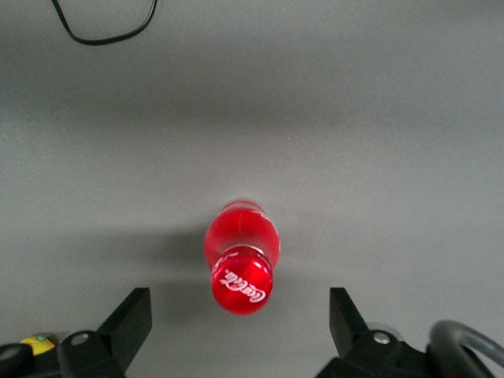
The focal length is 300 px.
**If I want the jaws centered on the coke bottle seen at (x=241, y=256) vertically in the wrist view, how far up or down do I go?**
2.3 cm up.

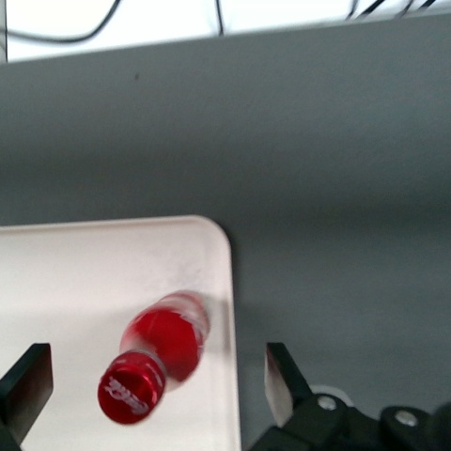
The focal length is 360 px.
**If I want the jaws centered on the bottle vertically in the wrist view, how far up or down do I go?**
2.4 cm down.

